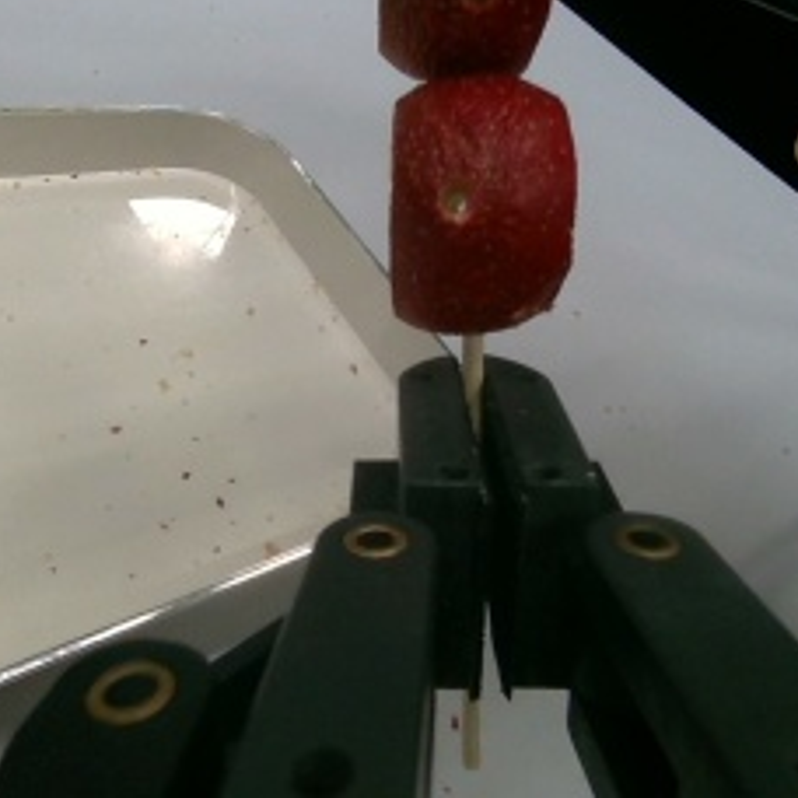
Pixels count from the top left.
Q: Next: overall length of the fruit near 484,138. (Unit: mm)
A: 28 mm
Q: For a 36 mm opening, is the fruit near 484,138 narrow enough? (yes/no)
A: Yes
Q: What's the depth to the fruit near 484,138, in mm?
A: 79 mm
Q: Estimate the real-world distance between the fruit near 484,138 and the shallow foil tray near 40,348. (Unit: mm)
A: 134 mm
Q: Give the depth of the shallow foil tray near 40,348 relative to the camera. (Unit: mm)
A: 175 mm
